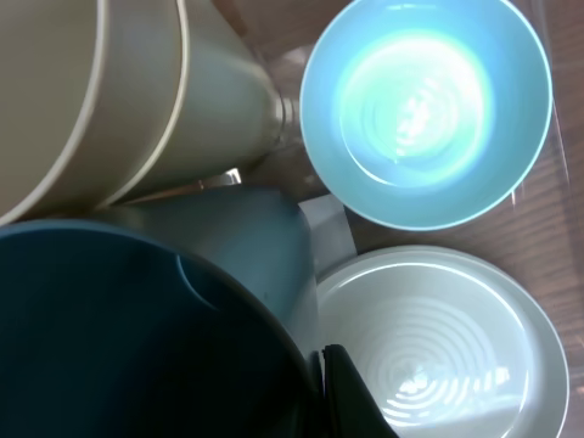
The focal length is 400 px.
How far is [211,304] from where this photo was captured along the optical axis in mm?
201

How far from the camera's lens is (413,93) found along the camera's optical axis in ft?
0.721

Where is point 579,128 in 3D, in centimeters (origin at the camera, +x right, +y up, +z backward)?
(18.3, 5.8, -23.7)

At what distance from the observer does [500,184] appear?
19.1cm

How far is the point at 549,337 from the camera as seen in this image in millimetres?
234

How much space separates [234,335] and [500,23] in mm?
194

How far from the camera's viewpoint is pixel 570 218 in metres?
0.247

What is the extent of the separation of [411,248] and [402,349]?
0.079m

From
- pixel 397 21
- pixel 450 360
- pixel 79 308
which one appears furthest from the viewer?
pixel 450 360

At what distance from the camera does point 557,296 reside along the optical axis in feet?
0.843

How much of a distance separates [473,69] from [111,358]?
0.215 metres

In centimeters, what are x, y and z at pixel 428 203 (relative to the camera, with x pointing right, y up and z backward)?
(7.5, 0.8, -21.3)

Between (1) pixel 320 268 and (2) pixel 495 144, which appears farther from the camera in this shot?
(1) pixel 320 268

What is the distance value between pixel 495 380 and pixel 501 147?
6.49 inches

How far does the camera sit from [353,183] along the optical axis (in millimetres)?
216

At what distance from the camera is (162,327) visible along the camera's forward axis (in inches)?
6.75

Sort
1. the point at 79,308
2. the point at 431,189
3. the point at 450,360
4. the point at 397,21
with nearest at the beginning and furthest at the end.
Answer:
the point at 79,308
the point at 397,21
the point at 431,189
the point at 450,360

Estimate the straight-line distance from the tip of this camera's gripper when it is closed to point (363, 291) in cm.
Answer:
17.0

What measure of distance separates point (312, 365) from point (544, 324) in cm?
22.0

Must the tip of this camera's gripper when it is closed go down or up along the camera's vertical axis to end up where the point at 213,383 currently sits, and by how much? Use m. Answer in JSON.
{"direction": "down", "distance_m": 0.031}

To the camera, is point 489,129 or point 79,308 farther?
point 489,129

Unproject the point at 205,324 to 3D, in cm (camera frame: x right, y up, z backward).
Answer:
(-4.1, -5.0, -18.9)

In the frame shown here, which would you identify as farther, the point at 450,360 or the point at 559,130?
the point at 450,360

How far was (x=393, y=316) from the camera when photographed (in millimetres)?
263

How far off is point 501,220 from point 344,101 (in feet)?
0.440

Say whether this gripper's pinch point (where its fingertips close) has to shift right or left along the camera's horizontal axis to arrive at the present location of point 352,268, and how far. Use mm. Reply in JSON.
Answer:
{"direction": "right", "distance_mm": 32}

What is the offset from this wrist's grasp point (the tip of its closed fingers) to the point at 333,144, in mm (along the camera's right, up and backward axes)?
(18, 75, -123)
